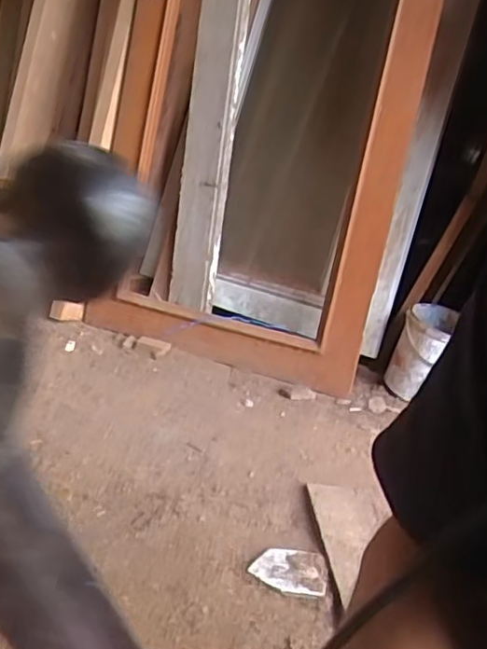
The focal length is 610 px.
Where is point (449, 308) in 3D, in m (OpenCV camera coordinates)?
(0.498, -0.041, 1.498)

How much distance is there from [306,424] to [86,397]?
0.456m

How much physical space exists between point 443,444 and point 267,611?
1.830 feet

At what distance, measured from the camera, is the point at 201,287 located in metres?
1.691

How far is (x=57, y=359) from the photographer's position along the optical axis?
1393mm

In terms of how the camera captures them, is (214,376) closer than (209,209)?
Yes

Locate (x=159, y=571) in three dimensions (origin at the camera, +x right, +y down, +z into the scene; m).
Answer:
(-0.111, 0.323, 0.817)

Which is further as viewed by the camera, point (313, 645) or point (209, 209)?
point (209, 209)

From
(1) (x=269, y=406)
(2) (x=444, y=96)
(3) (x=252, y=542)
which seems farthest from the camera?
(2) (x=444, y=96)

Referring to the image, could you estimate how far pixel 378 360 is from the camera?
1.542 m

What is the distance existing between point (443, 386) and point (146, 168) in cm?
161.2

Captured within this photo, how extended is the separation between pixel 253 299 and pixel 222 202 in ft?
0.927

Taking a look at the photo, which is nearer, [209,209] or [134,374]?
[134,374]

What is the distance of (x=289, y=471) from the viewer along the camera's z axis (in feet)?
3.658

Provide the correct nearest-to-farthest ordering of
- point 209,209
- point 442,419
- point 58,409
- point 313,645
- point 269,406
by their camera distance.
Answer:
point 442,419 < point 313,645 < point 58,409 < point 269,406 < point 209,209

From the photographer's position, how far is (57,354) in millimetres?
1398

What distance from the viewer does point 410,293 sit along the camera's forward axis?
1.508 metres

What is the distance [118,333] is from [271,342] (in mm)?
387

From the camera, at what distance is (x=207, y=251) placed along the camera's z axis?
164.1 cm

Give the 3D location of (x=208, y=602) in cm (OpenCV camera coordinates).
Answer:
(-4.4, 34.6, 78.0)

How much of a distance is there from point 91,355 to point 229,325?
33.3cm

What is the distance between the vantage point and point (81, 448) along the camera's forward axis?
1.060 meters

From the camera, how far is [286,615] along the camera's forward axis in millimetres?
776
